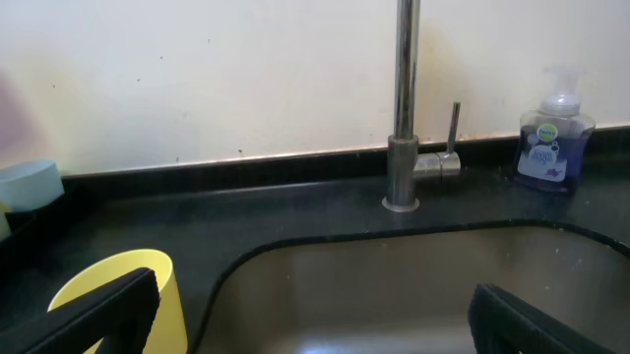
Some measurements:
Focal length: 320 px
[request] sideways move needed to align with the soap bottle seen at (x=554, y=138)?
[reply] right: 30.1 cm
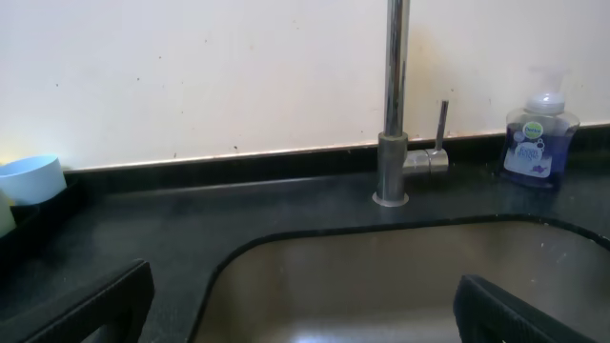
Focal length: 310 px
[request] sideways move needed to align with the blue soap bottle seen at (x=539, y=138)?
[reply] right: 30.6 cm
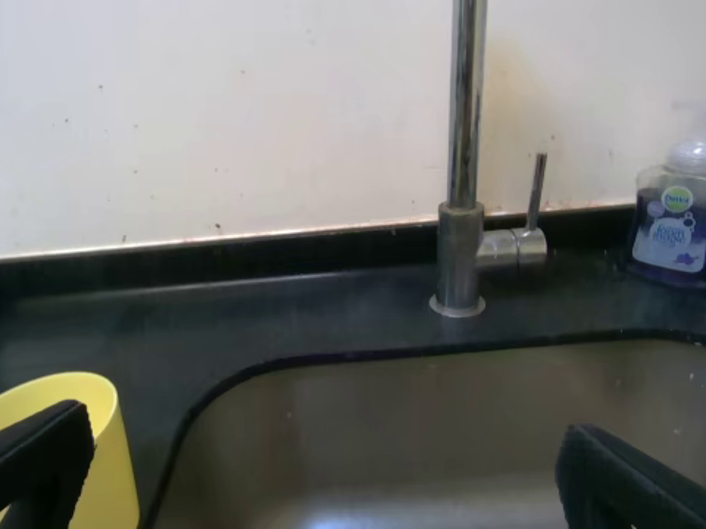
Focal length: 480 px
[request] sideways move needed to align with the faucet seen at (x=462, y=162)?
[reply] right: 10.1 cm
